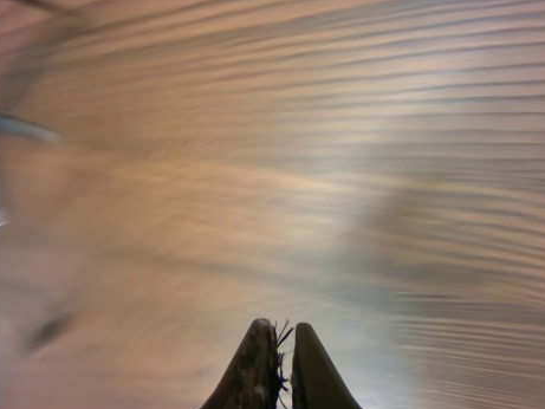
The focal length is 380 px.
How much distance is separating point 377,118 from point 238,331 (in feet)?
0.61

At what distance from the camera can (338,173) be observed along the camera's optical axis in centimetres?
25.6

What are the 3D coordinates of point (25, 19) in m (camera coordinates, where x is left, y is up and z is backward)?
(0.201, 0.151, -0.319)

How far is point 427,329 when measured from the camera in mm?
250

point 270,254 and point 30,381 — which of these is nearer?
point 270,254

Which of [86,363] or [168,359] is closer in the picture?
[168,359]

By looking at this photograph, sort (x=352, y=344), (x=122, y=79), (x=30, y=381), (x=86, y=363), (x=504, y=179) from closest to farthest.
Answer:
(x=504, y=179) → (x=352, y=344) → (x=122, y=79) → (x=86, y=363) → (x=30, y=381)

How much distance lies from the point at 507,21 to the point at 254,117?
0.543ft

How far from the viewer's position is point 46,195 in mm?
334

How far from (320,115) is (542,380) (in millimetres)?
220

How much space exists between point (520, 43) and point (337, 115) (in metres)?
0.11

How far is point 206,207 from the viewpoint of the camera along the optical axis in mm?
289

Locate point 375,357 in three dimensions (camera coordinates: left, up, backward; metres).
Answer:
(-0.072, -0.106, -0.264)

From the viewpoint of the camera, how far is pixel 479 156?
0.23m

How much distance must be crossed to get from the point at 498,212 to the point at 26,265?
381 mm

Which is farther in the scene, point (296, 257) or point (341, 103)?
point (296, 257)

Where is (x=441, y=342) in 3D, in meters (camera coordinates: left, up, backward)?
(-0.112, -0.091, -0.248)

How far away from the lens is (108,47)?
0.30 m

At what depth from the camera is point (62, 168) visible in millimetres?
325

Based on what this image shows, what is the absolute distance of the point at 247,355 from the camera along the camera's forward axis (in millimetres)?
75

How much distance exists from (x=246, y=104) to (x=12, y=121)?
21.4 cm

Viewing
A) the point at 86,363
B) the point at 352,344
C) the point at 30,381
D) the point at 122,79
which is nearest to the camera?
the point at 352,344

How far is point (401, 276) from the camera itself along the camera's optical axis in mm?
251
